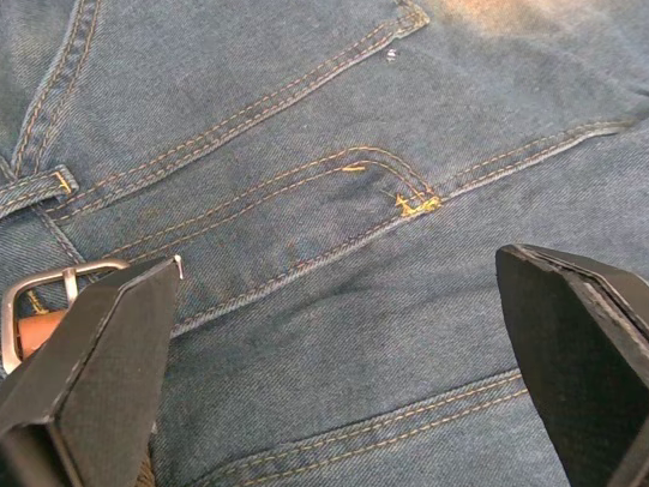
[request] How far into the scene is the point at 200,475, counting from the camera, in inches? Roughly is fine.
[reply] 6 in
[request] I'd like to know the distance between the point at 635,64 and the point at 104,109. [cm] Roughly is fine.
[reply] 26 cm
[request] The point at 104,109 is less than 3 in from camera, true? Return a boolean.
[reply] false
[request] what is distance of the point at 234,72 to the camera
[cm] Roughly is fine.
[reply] 21 cm
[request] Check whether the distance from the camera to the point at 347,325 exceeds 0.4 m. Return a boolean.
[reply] false
